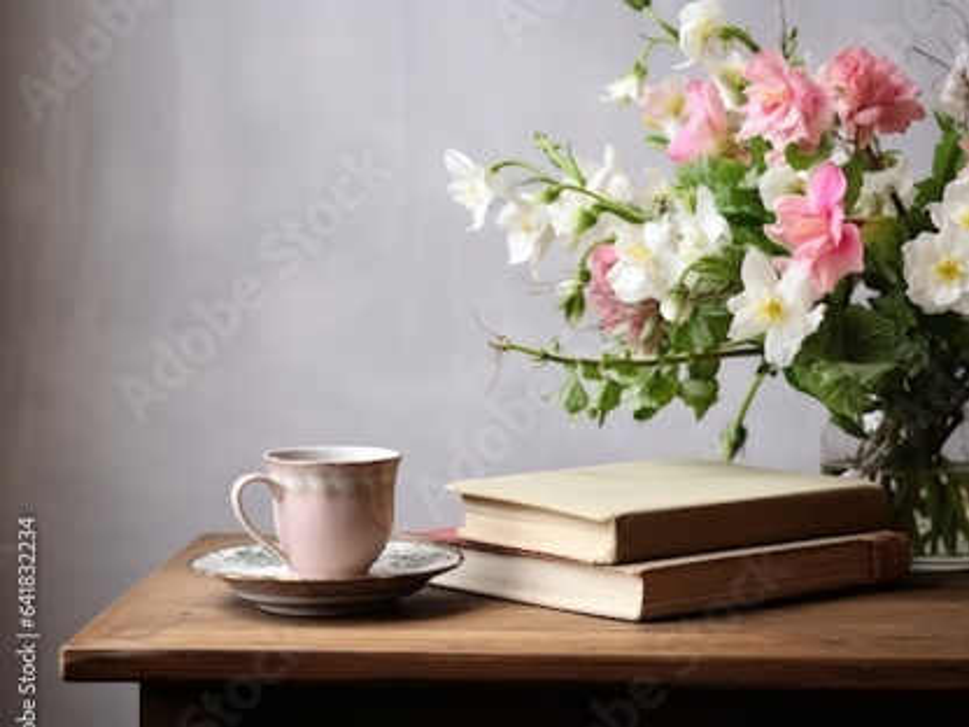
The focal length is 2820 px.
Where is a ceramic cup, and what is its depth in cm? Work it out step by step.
Position in the image: (327, 506)
Endpoints: (236, 513), (394, 502)
Size in pixels = √((394 − 236)² + (513 − 502)²) = 158 px
Real size ≈ 8.4 cm
Distance = focal length × real size / size in pixels = 2820 × 8.4 / 158 = 149.9 cm
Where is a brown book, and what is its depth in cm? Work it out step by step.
Position in the image: (678, 576)
Endpoints: (432, 581), (907, 567)
Size in pixels = √((907 − 432)² + (581 − 567)²) = 475 px
Real size ≈ 25.6 cm
Distance = focal length × real size / size in pixels = 2820 × 25.6 / 475 = 152.0 cm
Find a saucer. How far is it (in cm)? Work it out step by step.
Position in the image: (324, 593)
Endpoints: (194, 572), (460, 562)
Size in pixels = √((460 − 194)² + (572 − 562)²) = 266 px
Real size ≈ 13.9 cm
Distance = focal length × real size / size in pixels = 2820 × 13.9 / 266 = 147.4 cm
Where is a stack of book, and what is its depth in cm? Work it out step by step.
Position in the image: (672, 539)
Endpoints: (420, 534), (904, 539)
Size in pixels = √((904 − 420)² + (539 − 534)²) = 484 px
Real size ≈ 26.2 cm
Distance = focal length × real size / size in pixels = 2820 × 26.2 / 484 = 152.7 cm
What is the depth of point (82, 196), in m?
1.97
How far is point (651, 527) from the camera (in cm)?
148.6
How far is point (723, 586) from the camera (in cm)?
150.0
